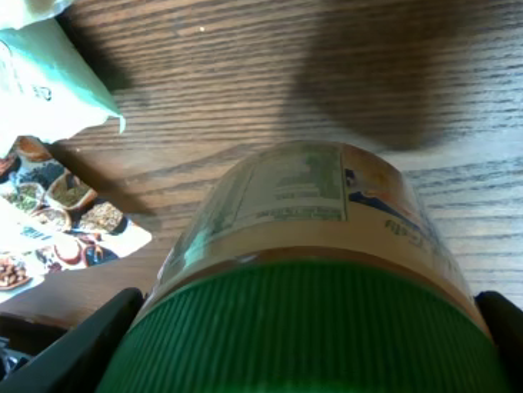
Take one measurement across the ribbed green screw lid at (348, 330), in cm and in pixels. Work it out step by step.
Actual size ≈ 5.4 cm
Edges: (130, 330), (479, 330)
Size in the image = 479 − 130 = 349 px
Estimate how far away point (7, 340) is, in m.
0.447
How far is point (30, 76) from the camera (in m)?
0.147
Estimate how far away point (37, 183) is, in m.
0.203
